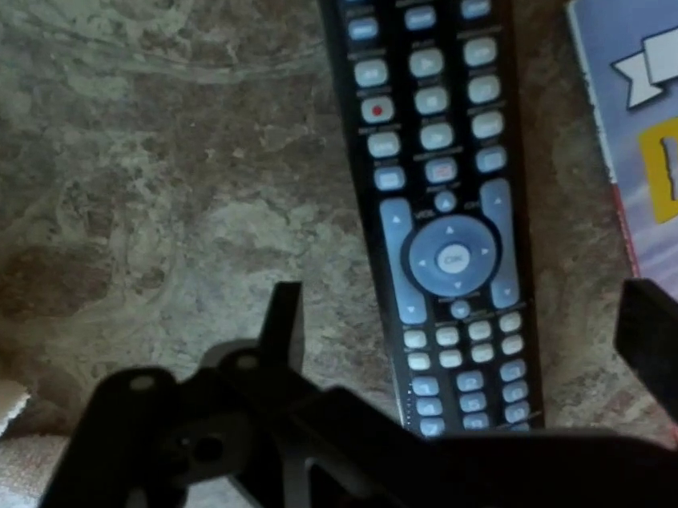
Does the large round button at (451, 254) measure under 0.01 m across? no
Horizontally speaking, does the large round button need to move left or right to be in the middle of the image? left
